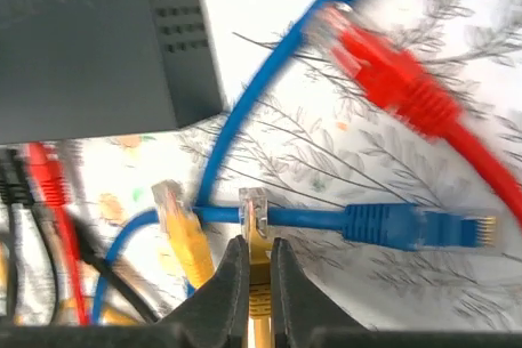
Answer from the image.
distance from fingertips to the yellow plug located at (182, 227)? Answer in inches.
The gap from the gripper tips to the yellow plug located at (182, 227) is around 1.2 inches.
